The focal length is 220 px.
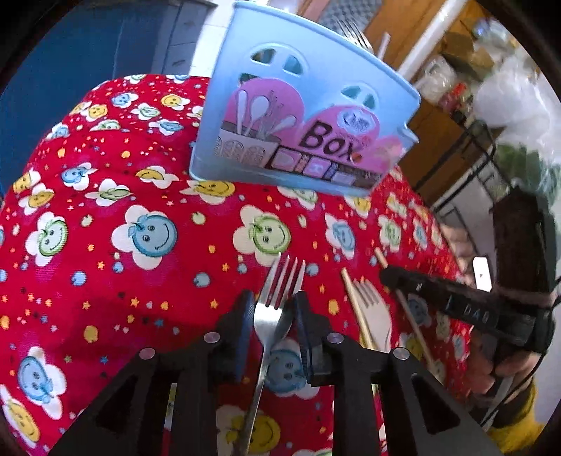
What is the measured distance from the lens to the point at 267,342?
0.112 metres

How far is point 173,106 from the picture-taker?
8.36 inches

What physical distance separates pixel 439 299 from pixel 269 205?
146 mm

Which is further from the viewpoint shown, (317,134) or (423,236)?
(423,236)

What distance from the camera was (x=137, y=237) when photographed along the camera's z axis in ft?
0.346

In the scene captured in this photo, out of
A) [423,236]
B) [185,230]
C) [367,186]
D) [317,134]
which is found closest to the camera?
[185,230]

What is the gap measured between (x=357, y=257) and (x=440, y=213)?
0.629m

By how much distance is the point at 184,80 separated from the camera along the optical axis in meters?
0.247

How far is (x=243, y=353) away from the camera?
7.7 cm

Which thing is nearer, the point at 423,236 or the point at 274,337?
the point at 274,337

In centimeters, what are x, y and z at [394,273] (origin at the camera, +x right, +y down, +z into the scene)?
(10.3, 2.8, 16.8)

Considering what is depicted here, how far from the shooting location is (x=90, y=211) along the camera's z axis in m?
0.099

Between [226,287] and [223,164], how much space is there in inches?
3.61

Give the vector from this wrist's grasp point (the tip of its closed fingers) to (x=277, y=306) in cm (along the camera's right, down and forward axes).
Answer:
(0.1, 0.4, -0.6)

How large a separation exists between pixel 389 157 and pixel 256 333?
0.186 metres

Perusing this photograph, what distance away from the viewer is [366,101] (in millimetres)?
118

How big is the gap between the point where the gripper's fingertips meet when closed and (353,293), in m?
0.059

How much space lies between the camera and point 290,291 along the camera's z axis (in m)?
0.133

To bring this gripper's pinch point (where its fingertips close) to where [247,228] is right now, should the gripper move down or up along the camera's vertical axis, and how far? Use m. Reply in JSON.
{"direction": "up", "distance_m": 0.042}

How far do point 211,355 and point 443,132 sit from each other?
1.072 metres

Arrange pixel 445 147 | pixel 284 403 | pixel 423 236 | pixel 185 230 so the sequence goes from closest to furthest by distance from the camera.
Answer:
pixel 284 403 < pixel 185 230 < pixel 423 236 < pixel 445 147

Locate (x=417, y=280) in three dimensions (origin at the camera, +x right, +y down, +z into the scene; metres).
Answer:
(0.116, 0.032, 0.149)

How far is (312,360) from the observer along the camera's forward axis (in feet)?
0.235

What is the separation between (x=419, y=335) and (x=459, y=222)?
582 millimetres

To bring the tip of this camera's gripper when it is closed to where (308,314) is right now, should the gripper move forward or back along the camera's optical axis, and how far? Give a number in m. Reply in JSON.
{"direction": "back", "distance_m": 0.030}

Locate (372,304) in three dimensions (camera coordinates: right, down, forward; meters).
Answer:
(0.074, 0.049, 0.149)

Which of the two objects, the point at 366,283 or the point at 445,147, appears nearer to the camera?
the point at 366,283
